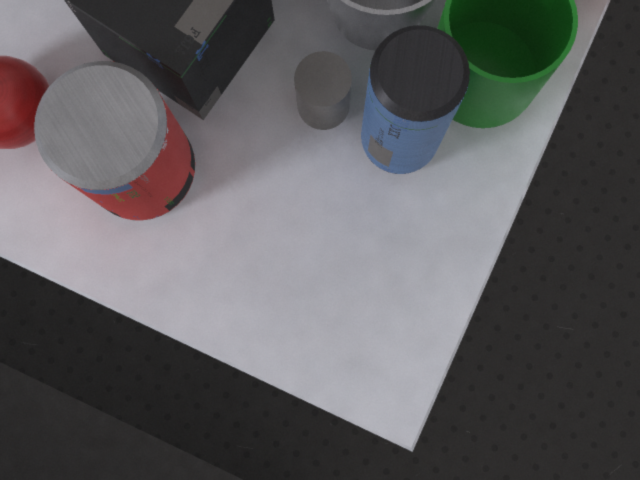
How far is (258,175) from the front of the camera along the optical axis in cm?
57.5

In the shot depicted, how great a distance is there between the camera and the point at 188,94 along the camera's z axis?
0.528 m

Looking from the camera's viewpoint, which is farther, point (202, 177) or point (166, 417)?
point (166, 417)

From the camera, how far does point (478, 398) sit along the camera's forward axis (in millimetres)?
1260

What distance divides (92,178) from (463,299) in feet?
0.825

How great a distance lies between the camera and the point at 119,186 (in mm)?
468

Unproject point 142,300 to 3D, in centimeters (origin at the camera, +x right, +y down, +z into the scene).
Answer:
(-11.8, 4.0, 56.4)

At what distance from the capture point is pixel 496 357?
1268 mm

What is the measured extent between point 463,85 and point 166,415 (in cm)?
93.6

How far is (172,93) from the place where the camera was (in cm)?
55.9

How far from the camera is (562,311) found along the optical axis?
127.7 centimetres

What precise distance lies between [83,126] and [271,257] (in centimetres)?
15.8

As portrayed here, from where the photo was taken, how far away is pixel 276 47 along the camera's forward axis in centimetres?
58.8

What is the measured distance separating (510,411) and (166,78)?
0.897 meters

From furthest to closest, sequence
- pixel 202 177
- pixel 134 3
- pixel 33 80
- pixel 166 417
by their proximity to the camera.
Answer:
pixel 166 417 > pixel 202 177 > pixel 33 80 > pixel 134 3

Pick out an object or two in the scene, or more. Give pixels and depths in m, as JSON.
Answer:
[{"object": "can", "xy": [115, 140], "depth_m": 0.466}]

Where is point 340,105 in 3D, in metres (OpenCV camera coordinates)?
(0.013, -0.085, 0.537)

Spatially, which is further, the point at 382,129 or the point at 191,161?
the point at 191,161
